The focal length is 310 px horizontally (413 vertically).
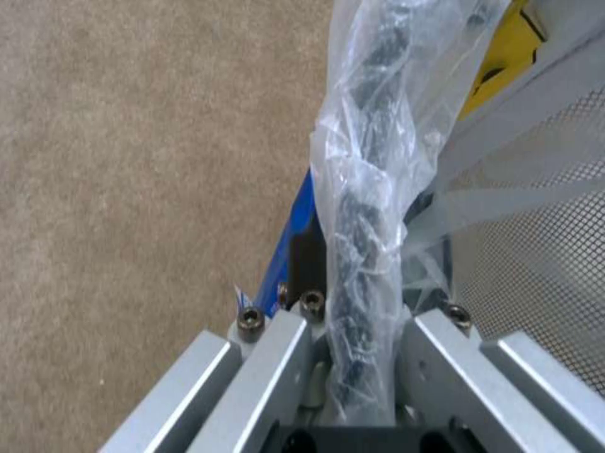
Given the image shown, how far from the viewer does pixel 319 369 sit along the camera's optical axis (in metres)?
0.098

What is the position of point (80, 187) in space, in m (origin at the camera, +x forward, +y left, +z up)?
(0.405, 0.295, 0.042)

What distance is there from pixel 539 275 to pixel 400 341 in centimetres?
18.2

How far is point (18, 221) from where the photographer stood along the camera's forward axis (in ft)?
1.253

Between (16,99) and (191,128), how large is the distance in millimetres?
242

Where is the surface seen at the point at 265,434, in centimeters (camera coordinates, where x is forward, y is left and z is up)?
(6.6, 0.8, -3.3)

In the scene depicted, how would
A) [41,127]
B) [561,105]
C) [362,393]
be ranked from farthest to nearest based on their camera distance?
1. [41,127]
2. [561,105]
3. [362,393]

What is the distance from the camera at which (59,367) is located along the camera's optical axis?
0.345m

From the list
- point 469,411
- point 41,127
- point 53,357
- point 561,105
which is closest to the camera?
point 469,411

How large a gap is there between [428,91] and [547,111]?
0.465 ft

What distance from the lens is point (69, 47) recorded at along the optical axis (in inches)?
18.29

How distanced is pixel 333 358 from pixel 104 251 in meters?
0.393

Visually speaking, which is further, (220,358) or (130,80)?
(130,80)

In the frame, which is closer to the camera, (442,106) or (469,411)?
(469,411)

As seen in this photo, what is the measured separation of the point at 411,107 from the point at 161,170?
1.328ft

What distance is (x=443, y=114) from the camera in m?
0.105

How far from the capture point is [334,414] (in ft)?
0.301

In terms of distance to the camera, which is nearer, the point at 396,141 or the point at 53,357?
the point at 396,141

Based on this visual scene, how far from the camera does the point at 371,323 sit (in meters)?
0.089

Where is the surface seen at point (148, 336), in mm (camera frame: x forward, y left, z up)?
(366, 184, -97)

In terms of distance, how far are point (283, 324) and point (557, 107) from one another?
0.201 metres

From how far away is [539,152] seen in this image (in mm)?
204

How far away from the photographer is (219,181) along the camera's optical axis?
0.434 metres
